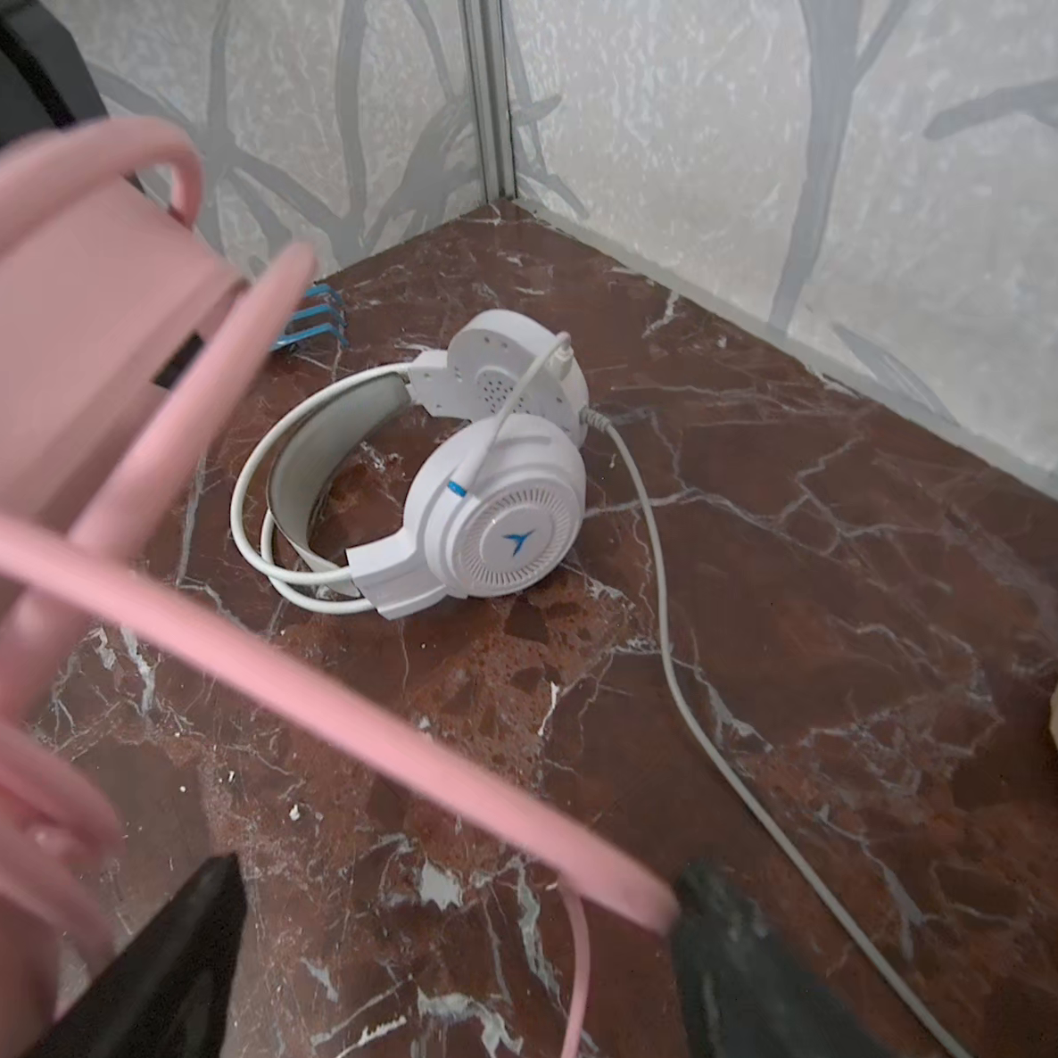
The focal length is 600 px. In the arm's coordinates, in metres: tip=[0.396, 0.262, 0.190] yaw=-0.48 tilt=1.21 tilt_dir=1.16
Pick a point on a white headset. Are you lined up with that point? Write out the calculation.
White headset: at (484, 537)
Going straight down, the gripper lands at: (441, 884)
Offset right in the picture ≈ 0.000 m
Offset up in the picture ≈ 0.171 m
Picture right, in the arm's axes = (cos(yaw), sin(yaw)) = (cos(-0.48), sin(-0.48)) = (0.887, -0.462)
Picture up, in the arm's axes = (-sin(yaw), cos(yaw)) = (0.462, 0.887)
Move = offset right × picture right + offset up × picture up = 0.000 × (0.887, -0.462) + 0.171 × (0.462, 0.887) = (0.079, 0.152) m
Target = tip + move = (0.396, 0.262) + (0.079, 0.152) = (0.475, 0.414) m
Length of the move = √(0.079² + 0.152²) = 0.171 m
Lined up (within 0.02 m)? 0.171 ≥ 0.02, so no
